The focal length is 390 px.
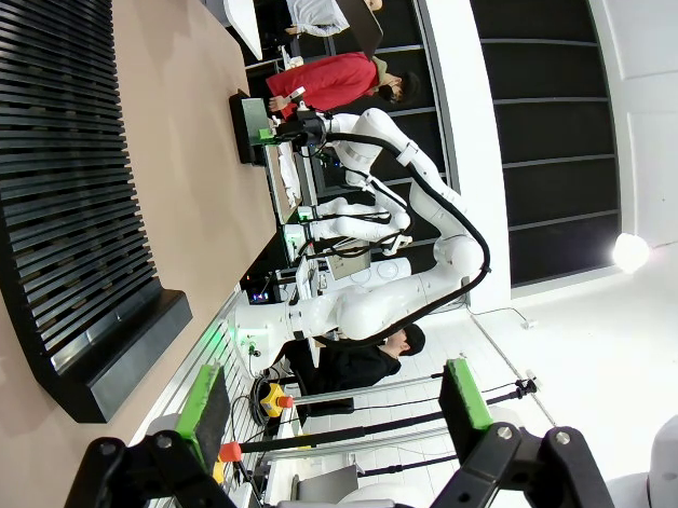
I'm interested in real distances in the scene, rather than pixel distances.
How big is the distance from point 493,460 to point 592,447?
342.3 cm

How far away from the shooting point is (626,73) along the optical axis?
154.42 inches

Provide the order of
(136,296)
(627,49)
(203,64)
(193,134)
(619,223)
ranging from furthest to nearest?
(619,223)
(627,49)
(203,64)
(193,134)
(136,296)

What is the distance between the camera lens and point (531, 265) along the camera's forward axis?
5.29 meters

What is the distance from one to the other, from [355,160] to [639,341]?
4.36 m

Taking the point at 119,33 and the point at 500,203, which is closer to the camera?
the point at 119,33

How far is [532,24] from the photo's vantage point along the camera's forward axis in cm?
415.8

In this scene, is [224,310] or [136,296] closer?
[136,296]

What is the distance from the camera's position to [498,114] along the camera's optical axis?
15.136 ft

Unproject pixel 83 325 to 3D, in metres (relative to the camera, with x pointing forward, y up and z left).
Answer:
(0.225, -0.048, 0.174)

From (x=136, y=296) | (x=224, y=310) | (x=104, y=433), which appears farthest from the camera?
(x=224, y=310)

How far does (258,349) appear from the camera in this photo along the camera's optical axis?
1061 mm

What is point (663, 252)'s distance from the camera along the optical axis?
4.20 m

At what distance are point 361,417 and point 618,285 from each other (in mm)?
4345

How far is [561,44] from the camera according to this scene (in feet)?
13.88

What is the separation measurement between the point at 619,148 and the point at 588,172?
69.2 cm

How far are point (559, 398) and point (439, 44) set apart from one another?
4173mm

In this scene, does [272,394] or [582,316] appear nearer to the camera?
[272,394]

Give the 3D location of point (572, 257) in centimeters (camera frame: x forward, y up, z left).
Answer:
(525.3, -3.7, -357.3)

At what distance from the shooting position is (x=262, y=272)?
219.5 cm

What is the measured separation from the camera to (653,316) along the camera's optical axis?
3.78m

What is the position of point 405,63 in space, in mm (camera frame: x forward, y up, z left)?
(4489, 2411, -836)

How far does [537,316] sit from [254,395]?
461.6cm
